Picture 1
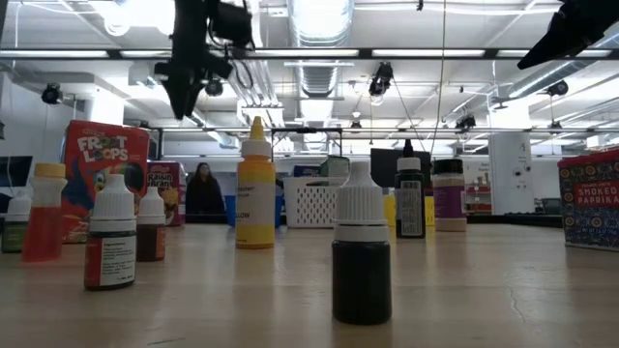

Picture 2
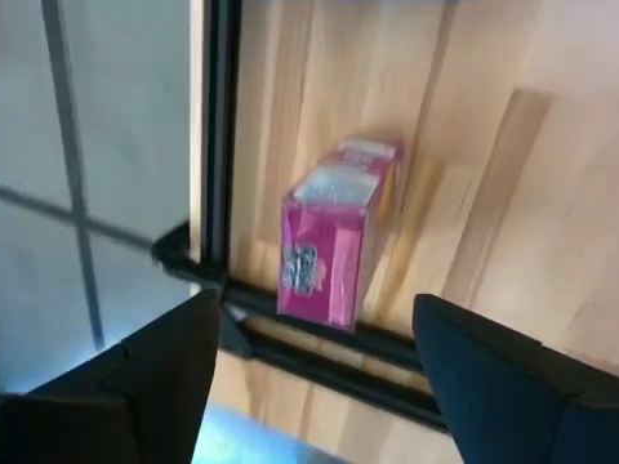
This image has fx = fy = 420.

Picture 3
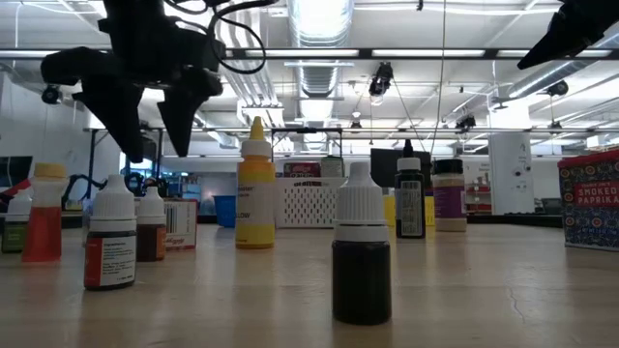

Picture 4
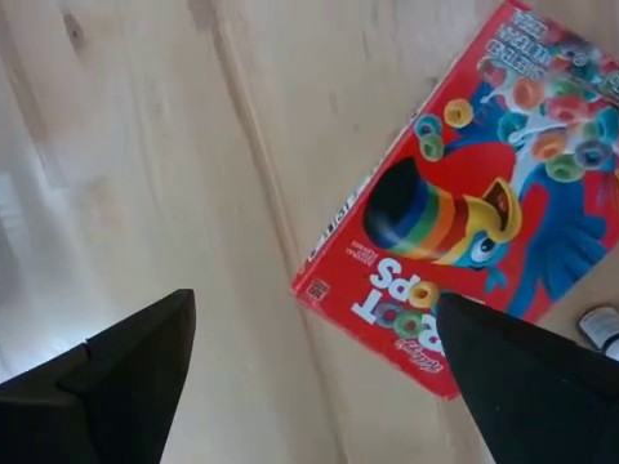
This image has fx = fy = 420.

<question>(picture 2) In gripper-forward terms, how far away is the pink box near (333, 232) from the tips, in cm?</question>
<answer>8.3 cm</answer>
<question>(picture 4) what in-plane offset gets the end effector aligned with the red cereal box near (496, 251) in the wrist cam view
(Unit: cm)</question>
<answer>right by 6.1 cm / up by 0.4 cm</answer>
